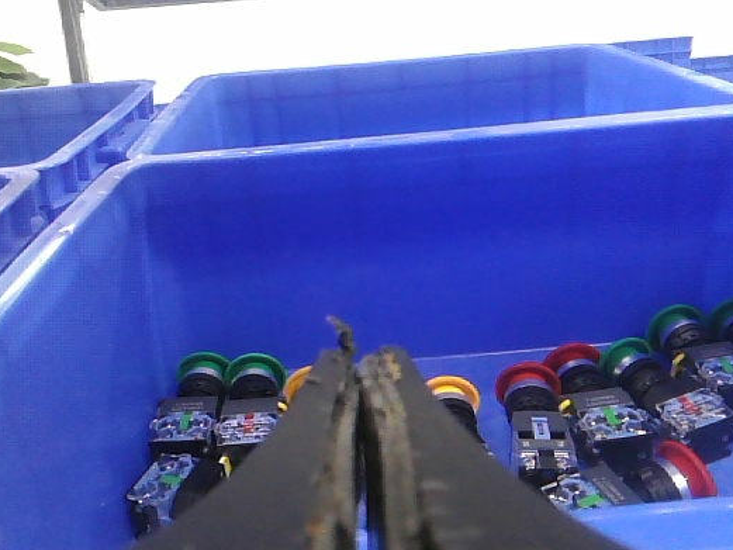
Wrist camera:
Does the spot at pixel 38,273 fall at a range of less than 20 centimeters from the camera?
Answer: no
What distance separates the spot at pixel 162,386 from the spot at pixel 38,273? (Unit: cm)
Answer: 15.8 centimeters
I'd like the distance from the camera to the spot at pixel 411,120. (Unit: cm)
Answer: 74.2 centimeters
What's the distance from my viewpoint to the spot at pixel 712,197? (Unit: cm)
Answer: 44.6 centimeters
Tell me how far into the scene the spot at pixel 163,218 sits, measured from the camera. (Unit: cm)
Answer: 42.1 centimeters
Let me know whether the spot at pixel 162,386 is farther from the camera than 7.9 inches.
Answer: yes
